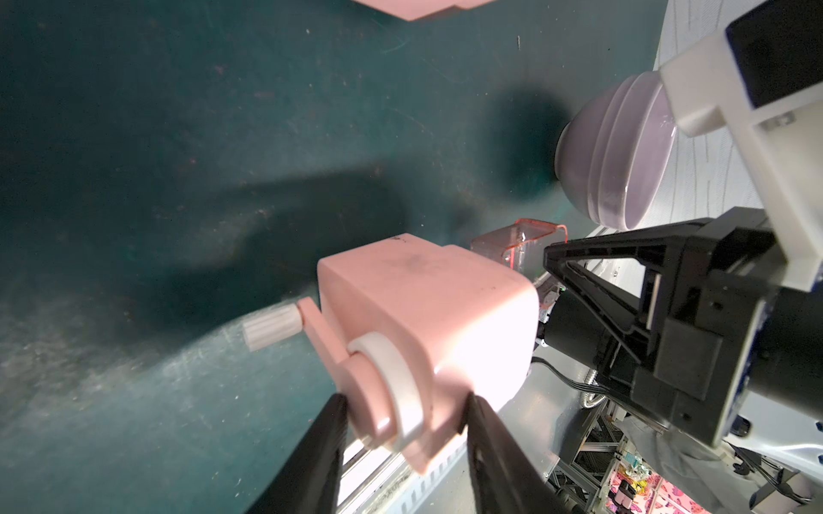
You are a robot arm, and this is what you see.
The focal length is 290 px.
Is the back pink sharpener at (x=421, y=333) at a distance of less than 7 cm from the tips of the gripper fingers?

Yep

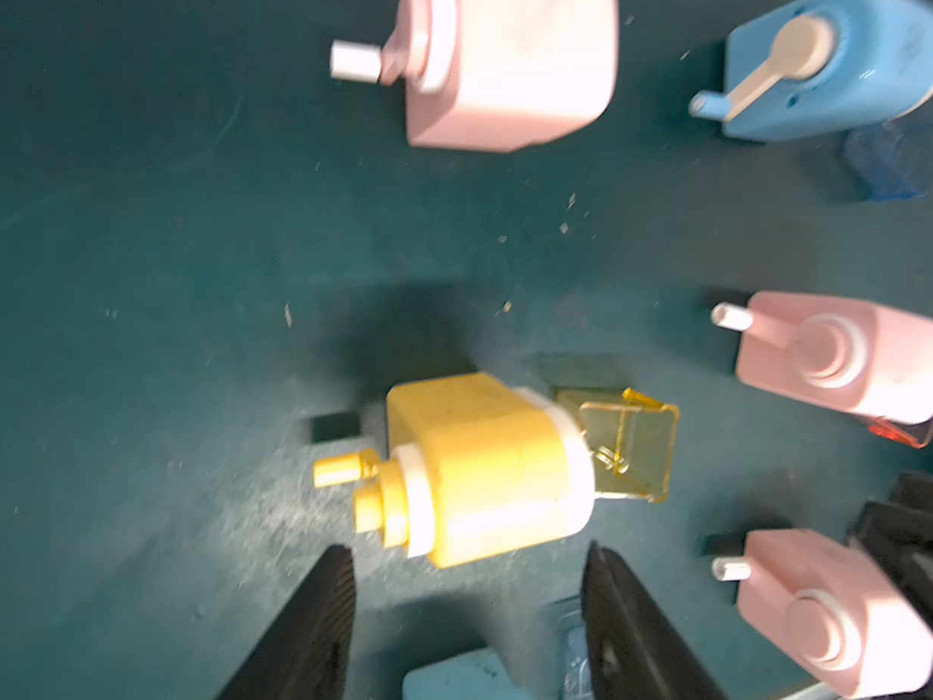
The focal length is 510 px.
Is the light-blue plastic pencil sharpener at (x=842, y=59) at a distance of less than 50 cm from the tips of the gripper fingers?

Yep

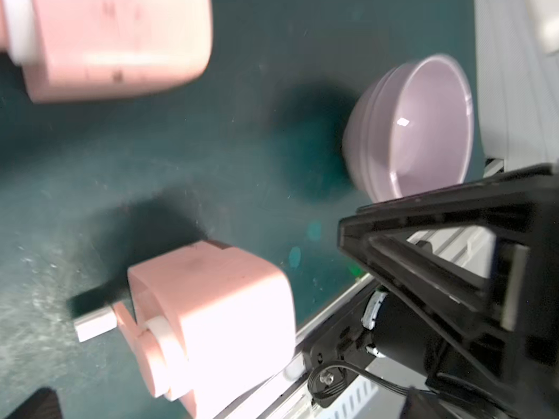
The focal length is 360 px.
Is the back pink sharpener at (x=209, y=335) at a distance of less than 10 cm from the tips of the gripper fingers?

Yep

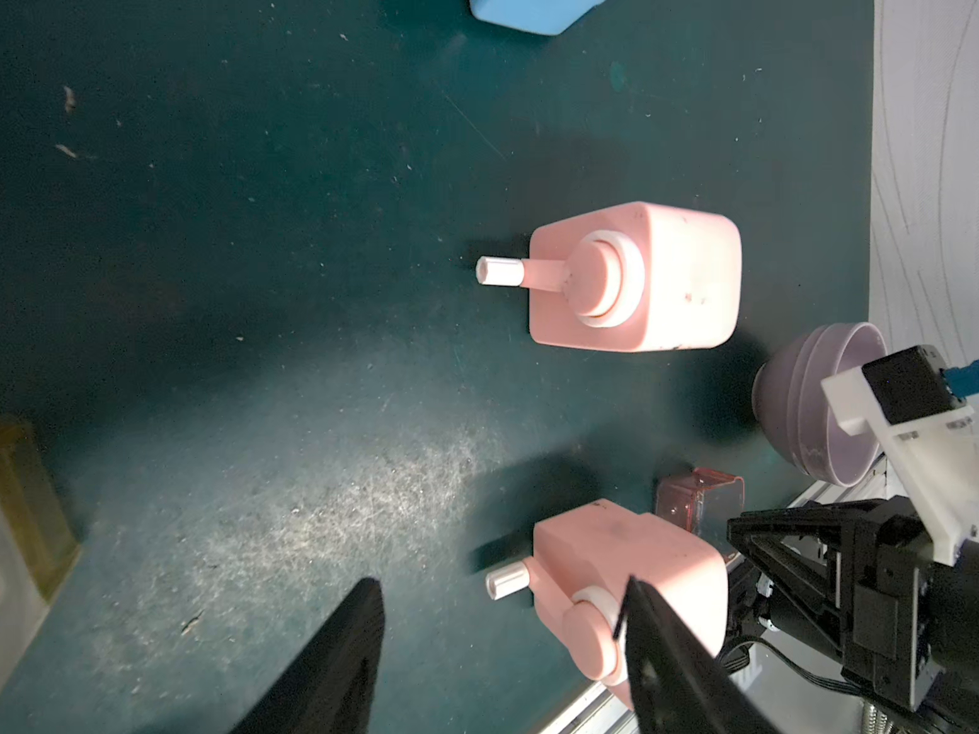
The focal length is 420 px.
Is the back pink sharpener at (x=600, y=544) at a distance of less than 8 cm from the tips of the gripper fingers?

Nope

